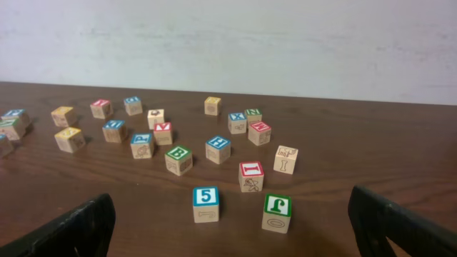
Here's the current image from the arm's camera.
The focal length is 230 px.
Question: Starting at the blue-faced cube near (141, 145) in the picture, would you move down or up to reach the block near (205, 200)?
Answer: Down.

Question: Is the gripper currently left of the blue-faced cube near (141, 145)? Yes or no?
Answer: No.

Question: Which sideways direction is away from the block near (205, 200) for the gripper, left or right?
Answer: Right.

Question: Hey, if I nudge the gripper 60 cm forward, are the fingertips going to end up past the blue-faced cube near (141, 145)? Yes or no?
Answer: Yes.

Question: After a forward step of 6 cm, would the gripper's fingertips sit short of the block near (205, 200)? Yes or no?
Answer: Yes.

